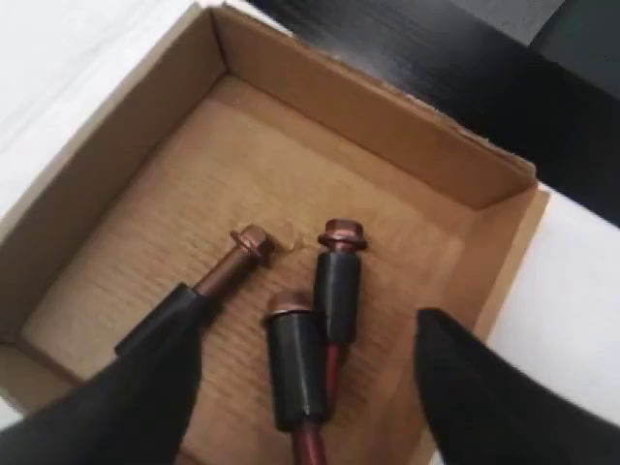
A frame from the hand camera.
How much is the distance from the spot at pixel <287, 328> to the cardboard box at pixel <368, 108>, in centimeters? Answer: ~9.6cm
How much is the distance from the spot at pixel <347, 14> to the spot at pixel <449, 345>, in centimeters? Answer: ~21.5cm
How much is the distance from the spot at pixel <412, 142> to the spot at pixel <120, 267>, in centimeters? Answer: ~13.5cm
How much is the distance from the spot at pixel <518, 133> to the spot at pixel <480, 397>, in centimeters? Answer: ~19.3cm
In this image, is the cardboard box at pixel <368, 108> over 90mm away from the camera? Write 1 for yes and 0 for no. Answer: 1
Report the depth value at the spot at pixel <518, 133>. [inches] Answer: That's 9.7in.
